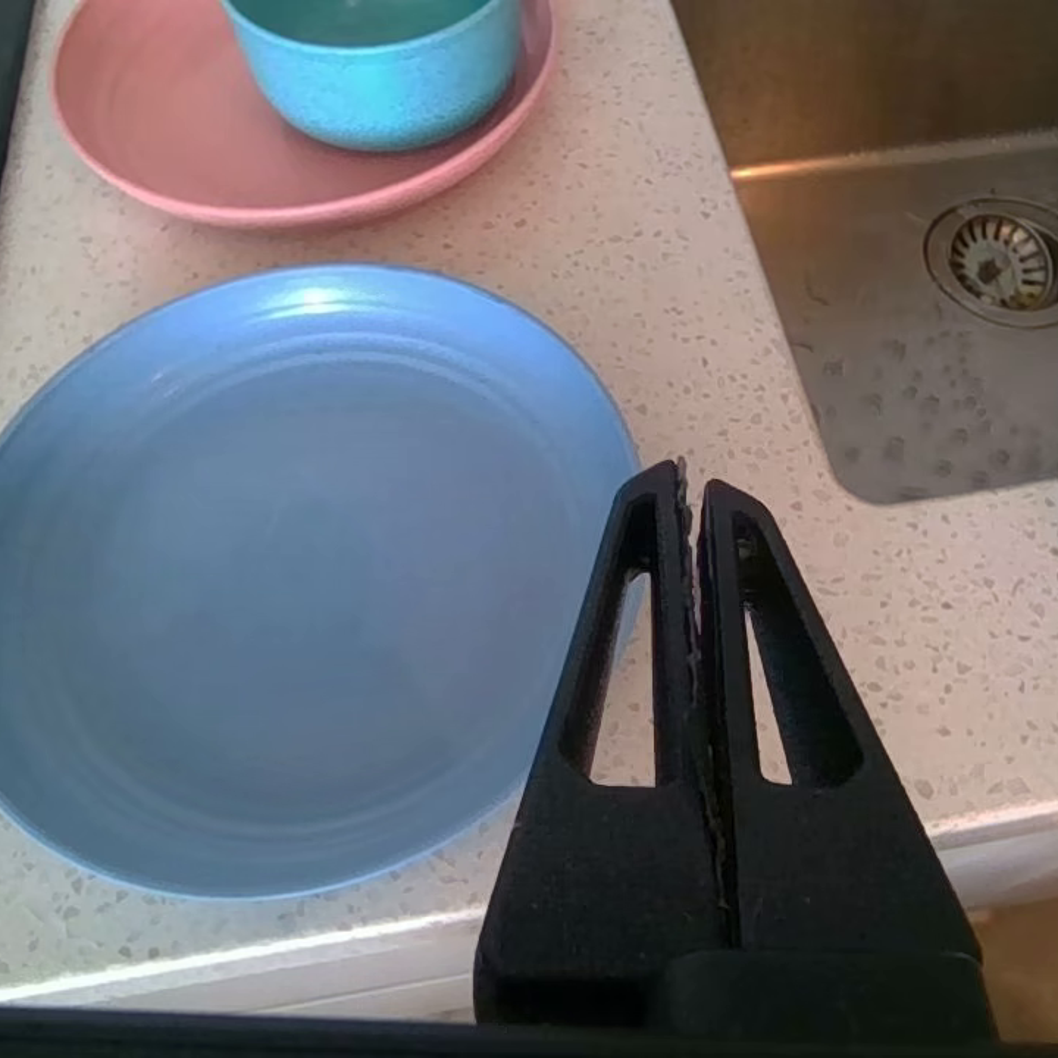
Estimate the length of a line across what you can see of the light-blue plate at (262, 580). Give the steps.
Actual size ≈ 20.3 cm
Endpoints: (152, 888), (376, 267)
Size in the image = √((376 − 152)² + (888 − 267)²) = 660 px
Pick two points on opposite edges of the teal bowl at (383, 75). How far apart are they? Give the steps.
Actual size ≈ 9.7 cm
Endpoints: (253, 75), (512, 75)
Size in the image = 512 − 253 = 259 px
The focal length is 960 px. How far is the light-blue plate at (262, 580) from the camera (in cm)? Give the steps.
Depth = focal length × actual size / size in the image = 960 × 20.3 / 660 = 29.5 cm
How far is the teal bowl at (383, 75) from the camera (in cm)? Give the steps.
Depth = focal length × actual size / size in the image = 960 × 9.7 / 259 = 36.0 cm
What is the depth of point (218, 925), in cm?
25.3
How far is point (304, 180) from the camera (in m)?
0.379
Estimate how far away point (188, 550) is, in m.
0.302
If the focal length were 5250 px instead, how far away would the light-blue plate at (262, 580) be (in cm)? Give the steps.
Depth = focal length × actual size / size in the image = 5250 × 20.3 / 660 = 161.5 cm
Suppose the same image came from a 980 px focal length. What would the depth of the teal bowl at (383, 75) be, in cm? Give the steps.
Depth = focal length × actual size / size in the image = 980 × 9.7 / 259 = 36.7 cm
